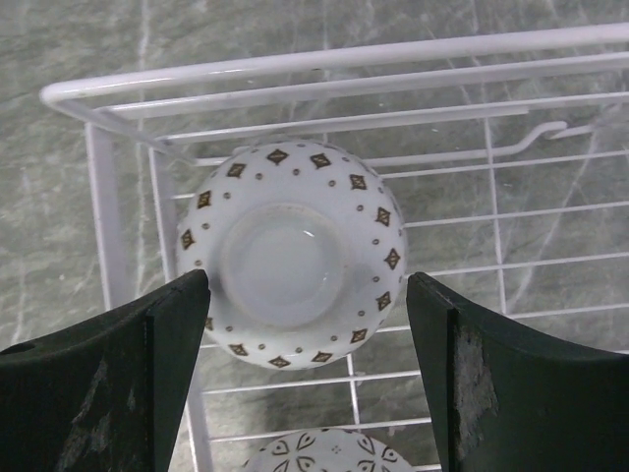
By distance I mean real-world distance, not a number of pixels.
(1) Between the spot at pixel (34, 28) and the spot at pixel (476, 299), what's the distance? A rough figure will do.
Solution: about 330 millimeters
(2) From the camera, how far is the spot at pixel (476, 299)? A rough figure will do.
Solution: about 248 millimeters
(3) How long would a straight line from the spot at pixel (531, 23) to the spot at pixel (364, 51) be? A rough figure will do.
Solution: about 205 millimeters
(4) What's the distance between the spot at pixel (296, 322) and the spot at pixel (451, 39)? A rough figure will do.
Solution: about 107 millimeters
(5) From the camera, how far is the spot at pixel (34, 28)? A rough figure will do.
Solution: about 243 millimeters
